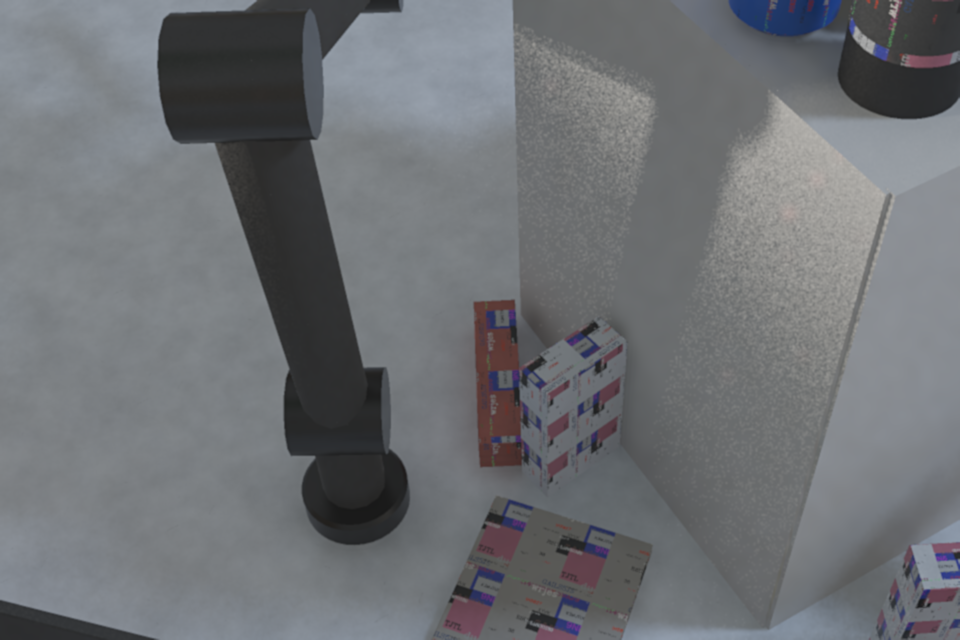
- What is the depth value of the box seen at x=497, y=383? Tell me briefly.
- About 51.2 inches from the camera.
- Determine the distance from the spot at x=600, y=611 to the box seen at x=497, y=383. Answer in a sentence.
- I'd say 10.2 inches.
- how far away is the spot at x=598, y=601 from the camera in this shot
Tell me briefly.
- About 46.2 inches.
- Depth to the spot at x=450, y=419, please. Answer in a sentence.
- I'd estimate 52.1 inches.
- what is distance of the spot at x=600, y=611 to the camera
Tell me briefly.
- Approximately 45.9 inches.
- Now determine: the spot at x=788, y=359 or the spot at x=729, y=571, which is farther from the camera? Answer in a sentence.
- That's the spot at x=729, y=571.
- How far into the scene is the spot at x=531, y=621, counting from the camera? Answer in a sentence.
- The depth is 45.8 inches.
